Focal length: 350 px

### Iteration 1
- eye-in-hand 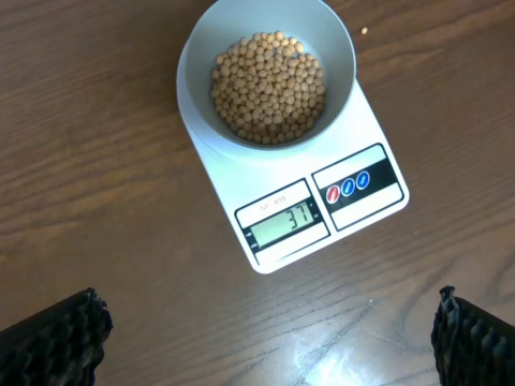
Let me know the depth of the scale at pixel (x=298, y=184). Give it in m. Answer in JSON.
{"estimate_m": 0.297}

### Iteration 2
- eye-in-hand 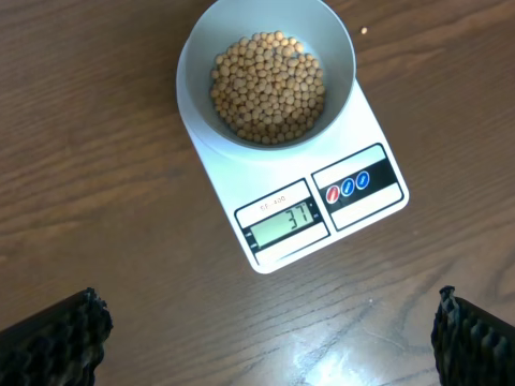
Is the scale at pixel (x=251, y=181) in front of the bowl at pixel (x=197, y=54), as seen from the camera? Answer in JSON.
{"estimate": false}

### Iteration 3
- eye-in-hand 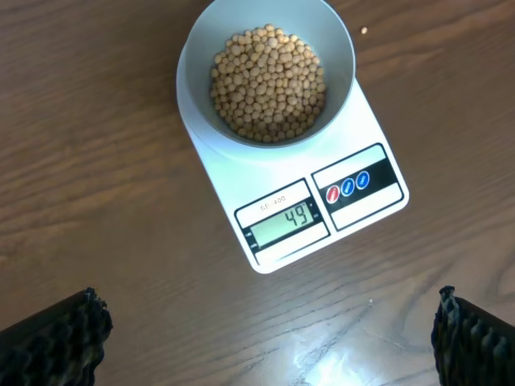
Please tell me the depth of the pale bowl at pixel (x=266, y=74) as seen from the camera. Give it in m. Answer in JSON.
{"estimate_m": 0.267}
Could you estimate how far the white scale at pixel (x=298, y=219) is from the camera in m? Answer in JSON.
{"estimate_m": 0.298}

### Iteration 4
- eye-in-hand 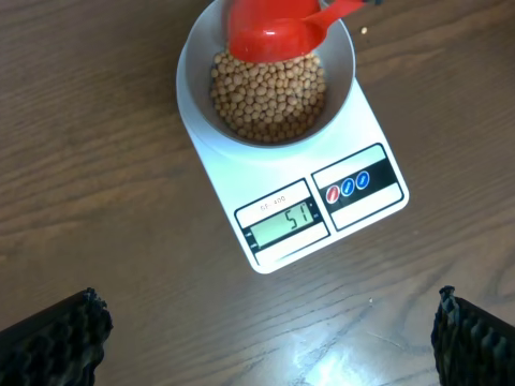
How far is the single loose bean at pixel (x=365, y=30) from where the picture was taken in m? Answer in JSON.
{"estimate_m": 0.324}
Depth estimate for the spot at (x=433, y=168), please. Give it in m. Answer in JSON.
{"estimate_m": 0.314}

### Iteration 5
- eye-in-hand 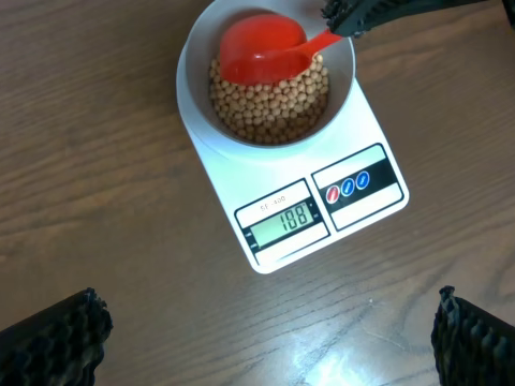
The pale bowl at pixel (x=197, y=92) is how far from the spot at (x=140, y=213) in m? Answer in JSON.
{"estimate_m": 0.129}
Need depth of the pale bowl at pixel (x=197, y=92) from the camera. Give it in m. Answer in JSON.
{"estimate_m": 0.254}
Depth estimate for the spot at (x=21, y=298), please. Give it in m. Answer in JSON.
{"estimate_m": 0.318}

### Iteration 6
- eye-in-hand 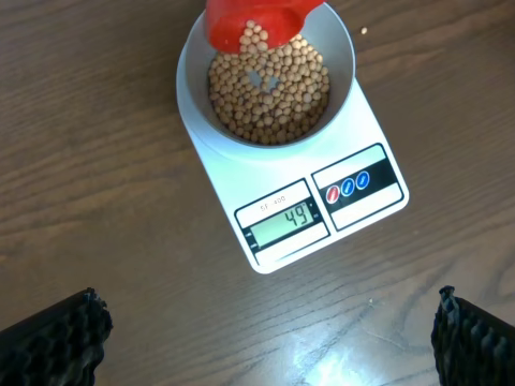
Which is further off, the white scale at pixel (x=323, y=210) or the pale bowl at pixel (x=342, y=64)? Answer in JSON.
{"estimate": "white scale"}
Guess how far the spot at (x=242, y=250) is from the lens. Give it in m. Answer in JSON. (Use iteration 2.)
{"estimate_m": 0.316}
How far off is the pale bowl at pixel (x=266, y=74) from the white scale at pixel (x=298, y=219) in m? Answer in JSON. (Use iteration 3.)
{"estimate_m": 0.121}
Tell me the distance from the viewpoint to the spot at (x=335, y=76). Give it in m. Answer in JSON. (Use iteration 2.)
{"estimate_m": 0.264}
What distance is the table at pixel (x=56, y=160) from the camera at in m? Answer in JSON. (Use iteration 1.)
{"estimate_m": 0.326}
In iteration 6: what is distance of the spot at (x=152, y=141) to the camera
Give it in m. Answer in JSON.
{"estimate_m": 0.324}
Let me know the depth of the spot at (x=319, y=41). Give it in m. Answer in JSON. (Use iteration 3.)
{"estimate_m": 0.269}
